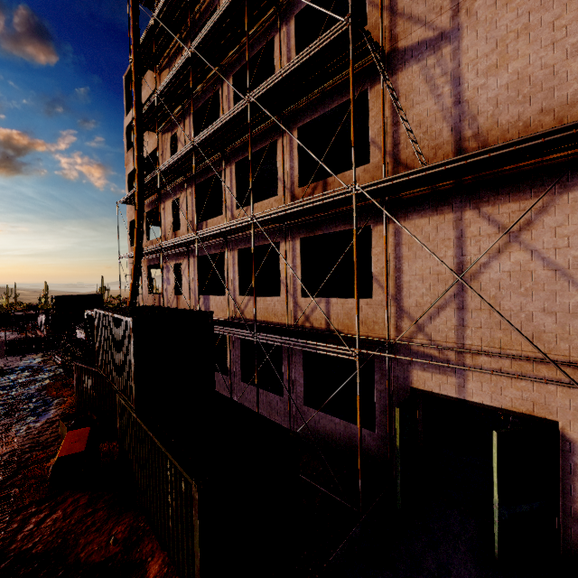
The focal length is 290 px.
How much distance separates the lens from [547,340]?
584 centimetres

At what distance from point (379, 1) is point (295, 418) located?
43.9ft

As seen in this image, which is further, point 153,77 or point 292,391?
point 153,77

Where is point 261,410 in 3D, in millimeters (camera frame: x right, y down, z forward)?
(-1196, 5274, 12547)

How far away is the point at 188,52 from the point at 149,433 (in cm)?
1501

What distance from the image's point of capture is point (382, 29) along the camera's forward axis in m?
7.87

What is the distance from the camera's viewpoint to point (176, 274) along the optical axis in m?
18.7

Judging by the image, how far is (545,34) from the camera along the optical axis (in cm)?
571

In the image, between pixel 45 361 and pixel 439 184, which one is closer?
pixel 439 184

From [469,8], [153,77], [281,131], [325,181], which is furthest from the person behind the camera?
[153,77]

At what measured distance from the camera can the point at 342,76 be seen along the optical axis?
8.80 metres

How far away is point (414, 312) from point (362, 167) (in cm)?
452

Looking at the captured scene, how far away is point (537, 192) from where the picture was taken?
5875mm

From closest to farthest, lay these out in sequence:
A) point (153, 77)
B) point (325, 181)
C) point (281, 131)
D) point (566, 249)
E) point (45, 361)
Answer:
point (566, 249) → point (325, 181) → point (281, 131) → point (153, 77) → point (45, 361)

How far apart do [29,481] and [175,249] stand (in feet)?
39.8

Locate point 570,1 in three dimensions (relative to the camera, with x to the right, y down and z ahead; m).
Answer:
(5.31, -5.43, 5.46)

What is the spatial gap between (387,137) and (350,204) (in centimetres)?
205

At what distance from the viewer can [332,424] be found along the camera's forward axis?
32.1ft

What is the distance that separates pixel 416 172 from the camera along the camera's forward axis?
6.06m

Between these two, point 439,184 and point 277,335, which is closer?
point 439,184

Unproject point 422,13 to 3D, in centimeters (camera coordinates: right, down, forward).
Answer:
(339, -699, 735)

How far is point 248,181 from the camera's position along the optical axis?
1717 centimetres

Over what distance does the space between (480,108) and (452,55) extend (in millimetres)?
1603
